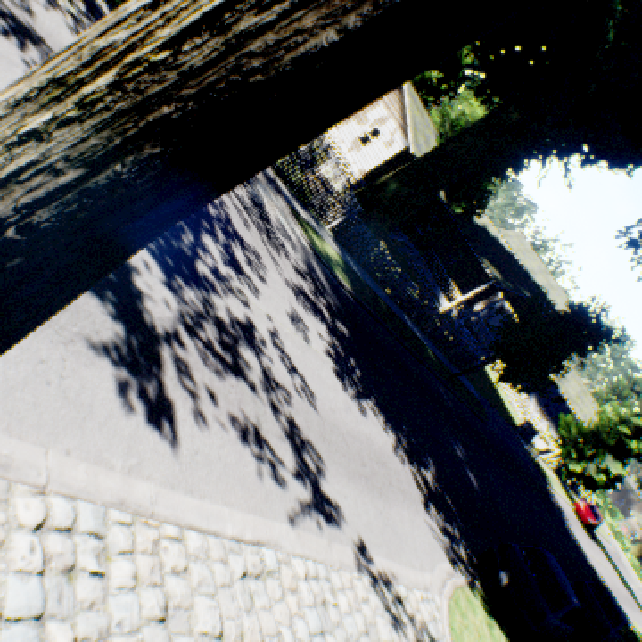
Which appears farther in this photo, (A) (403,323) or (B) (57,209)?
(A) (403,323)

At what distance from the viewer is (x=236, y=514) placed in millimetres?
7322

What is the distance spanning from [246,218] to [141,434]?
8.19 m

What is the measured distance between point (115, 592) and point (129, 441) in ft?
4.88

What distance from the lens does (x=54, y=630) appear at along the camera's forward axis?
4.46m

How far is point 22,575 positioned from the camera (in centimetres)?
440

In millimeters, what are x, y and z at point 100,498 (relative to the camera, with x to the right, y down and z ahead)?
(-2058, 1601, 5436)

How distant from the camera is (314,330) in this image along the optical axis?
13937 mm

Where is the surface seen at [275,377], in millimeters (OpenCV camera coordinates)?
(-852, 935, 10462)

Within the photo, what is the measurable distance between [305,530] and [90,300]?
179 inches

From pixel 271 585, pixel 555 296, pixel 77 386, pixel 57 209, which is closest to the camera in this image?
pixel 57 209

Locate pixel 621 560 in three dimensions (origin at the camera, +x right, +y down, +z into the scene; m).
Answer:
(33.15, 25.91, 71.21)

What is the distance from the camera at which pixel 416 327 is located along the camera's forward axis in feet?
93.0

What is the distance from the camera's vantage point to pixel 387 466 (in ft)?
44.6

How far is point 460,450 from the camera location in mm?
22343

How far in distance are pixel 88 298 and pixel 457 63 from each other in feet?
145

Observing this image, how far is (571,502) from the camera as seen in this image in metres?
53.4

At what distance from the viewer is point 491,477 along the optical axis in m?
25.0

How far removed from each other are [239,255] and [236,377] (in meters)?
3.65

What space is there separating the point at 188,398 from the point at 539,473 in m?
40.4

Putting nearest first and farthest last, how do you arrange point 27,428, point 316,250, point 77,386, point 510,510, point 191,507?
point 27,428 → point 77,386 → point 191,507 → point 316,250 → point 510,510

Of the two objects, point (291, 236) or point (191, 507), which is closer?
point (191, 507)

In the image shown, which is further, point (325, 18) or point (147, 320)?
point (147, 320)
